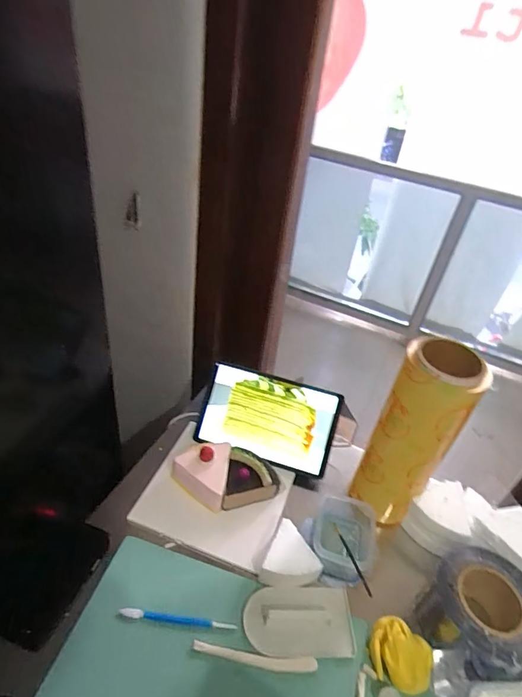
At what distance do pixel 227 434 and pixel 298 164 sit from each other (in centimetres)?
52.2

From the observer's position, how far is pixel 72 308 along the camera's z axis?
2.757ft

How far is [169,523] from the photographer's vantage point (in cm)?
64.2

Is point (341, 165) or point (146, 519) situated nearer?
point (146, 519)

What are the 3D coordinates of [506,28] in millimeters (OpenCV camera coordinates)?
(845, -1098, 1477)

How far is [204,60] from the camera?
82.1 centimetres

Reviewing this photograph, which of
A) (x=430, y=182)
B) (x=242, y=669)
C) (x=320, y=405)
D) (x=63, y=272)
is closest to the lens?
(x=242, y=669)

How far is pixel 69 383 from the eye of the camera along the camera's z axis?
0.811m

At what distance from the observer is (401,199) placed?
6.085 ft

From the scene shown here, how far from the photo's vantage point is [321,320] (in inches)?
89.97

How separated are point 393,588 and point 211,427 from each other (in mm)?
393

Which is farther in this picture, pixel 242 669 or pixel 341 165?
pixel 341 165

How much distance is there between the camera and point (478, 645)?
508 millimetres

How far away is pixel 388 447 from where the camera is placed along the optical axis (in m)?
0.606

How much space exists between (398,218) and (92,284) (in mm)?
1494

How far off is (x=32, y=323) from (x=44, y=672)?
1.825 feet

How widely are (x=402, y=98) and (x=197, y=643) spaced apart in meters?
2.012

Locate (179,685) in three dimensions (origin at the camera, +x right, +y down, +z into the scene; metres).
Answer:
(-0.094, 0.387, 0.495)

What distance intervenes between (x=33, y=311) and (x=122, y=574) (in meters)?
0.501

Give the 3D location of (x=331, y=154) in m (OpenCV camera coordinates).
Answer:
(0.291, -0.795, 1.763)

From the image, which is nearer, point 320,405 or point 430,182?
point 320,405

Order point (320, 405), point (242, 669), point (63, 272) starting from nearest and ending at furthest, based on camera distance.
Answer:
point (242, 669) < point (320, 405) < point (63, 272)

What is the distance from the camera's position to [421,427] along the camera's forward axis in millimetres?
552
